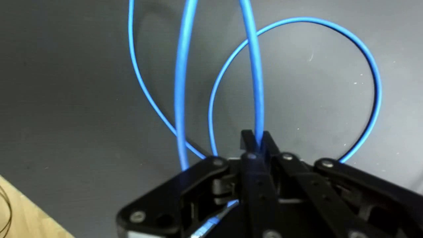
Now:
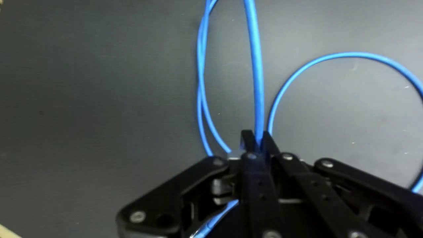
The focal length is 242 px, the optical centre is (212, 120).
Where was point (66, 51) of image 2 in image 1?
[51, 10]
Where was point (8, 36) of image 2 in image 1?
out of view
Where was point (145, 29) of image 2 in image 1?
out of view
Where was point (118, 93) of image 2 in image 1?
[94, 55]
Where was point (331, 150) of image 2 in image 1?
[278, 133]
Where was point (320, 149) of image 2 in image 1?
[268, 131]
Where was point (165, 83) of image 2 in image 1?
[136, 51]
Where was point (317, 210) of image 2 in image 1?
on the gripper
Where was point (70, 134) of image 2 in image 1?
[48, 88]
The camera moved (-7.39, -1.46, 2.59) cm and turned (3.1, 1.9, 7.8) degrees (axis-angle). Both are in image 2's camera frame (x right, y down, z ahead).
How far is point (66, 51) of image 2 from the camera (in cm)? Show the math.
Same point in image 1: (51, 10)
Lens distortion: small
Without the rotation = (51, 10) rotated by (-3.1, -1.9, -7.8) degrees = (30, 46)
Shift in x = 30 - 66 = -36 px
Pixels from centre = 30 - 212 = -182 px
Depth = (focal length · move right - pixels from centre · move ahead) / shift = (242 · (-7.39) - (-182) · 2.59) / (-36) = (-1788.38 - (-471.38)) / (-36) = -1317 / (-36) = 36.6 cm
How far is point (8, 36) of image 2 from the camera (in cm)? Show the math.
Same point in image 1: out of view, so can't triangulate
Depth ≈ 38.1 cm
